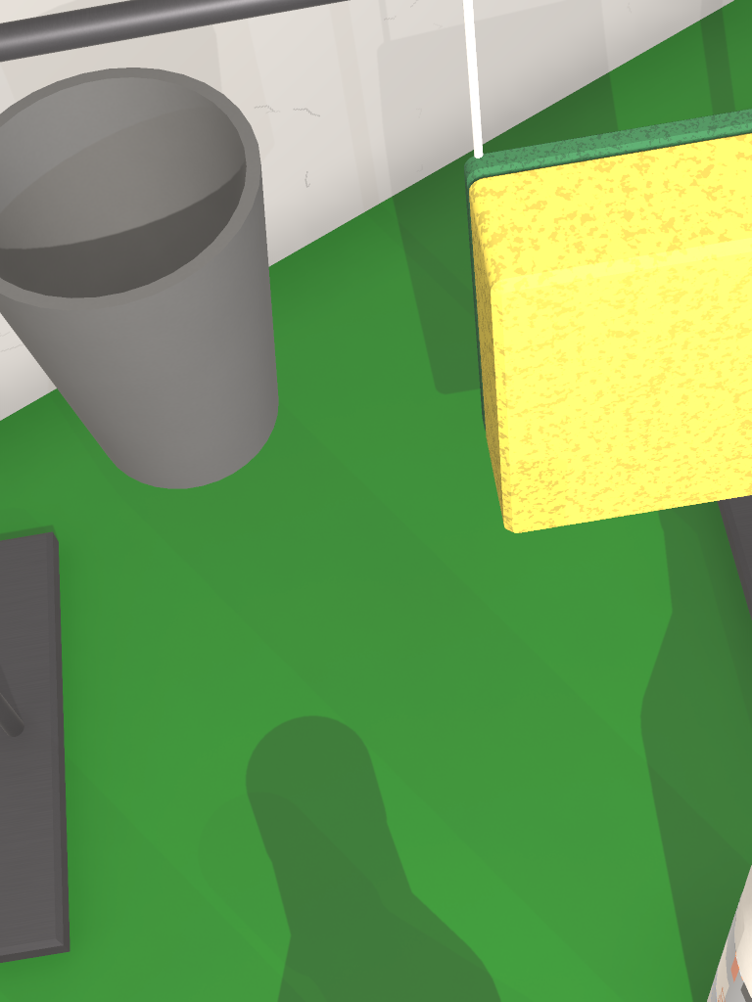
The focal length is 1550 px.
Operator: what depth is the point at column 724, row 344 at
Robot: Estimated at 0.345 metres.
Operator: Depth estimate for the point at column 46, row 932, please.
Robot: Its depth is about 0.513 metres.
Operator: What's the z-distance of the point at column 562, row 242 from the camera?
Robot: I'd say 0.321 metres.
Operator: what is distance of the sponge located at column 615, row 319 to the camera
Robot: Its depth is about 0.331 metres.
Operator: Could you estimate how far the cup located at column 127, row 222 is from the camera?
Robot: The cup located at column 127, row 222 sits about 0.363 metres away.
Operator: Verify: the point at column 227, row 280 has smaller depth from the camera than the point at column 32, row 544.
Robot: yes
